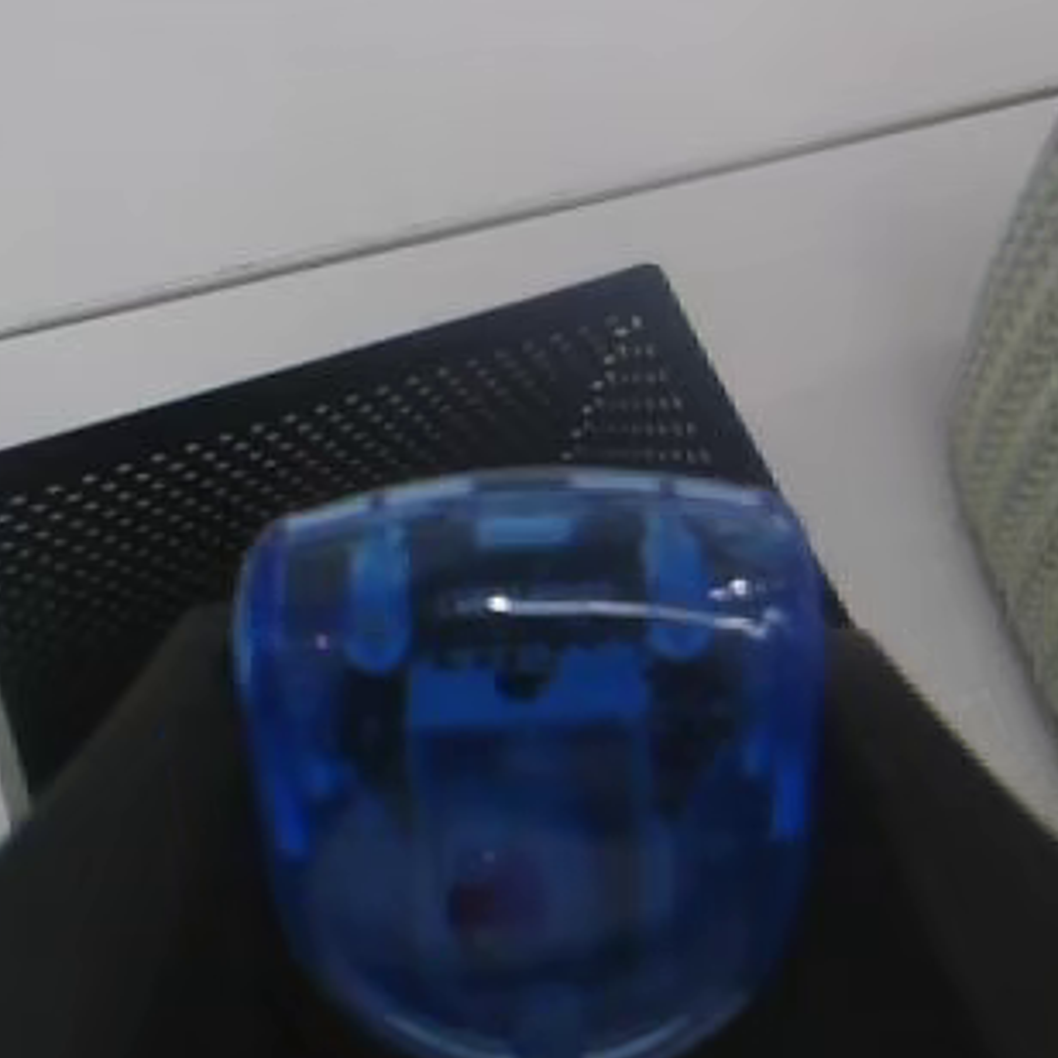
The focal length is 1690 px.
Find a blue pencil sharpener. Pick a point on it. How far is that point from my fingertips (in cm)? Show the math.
Where the fingertips would meet: pixel (529, 742), depth ≈ 12.0 cm
Blue pencil sharpener: pixel (530, 688), depth ≈ 10.0 cm
Forward = object depth - fingertip depth = 10.0 - 12.0 = -2.0 cm
Right of the fingertips ≈ 0.0 cm
Down from the fingertips ≈ -0.9 cm
Total distance = √(forward² + right² + down²) = √((-2.0)² + 0.0² + (-0.9)²) = 2.2 cm
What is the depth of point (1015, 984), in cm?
7.5
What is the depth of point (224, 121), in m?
0.31
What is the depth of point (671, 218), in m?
0.31
